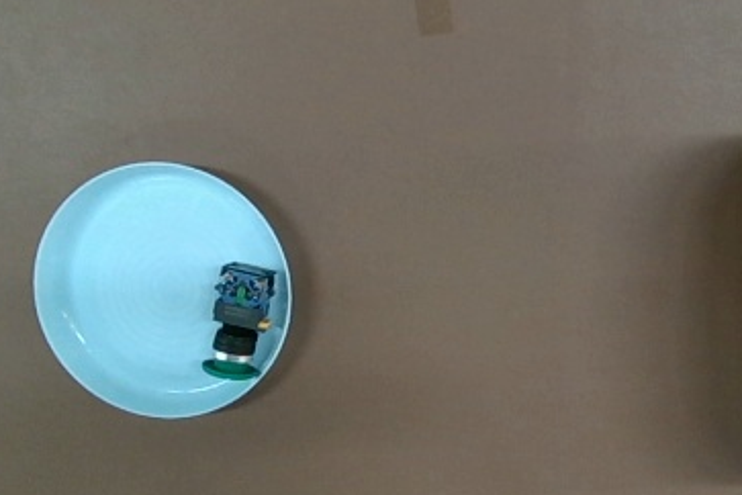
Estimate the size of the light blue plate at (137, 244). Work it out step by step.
Actual size ≈ 18.5 cm
Edge pixels: (35, 290), (289, 290)
Apparent size = 289 - 35 = 254 px
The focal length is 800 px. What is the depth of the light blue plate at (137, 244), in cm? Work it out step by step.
Distance from the camera = focal length · actual size / apparent size = 800 · 18.5 / 254 = 58.3 cm
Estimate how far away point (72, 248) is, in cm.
57.4
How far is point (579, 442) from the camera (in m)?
0.589
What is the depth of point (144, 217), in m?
0.572
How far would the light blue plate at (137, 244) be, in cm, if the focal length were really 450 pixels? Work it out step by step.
Distance from the camera = focal length · actual size / apparent size = 450 · 18.5 / 254 = 32.8 cm
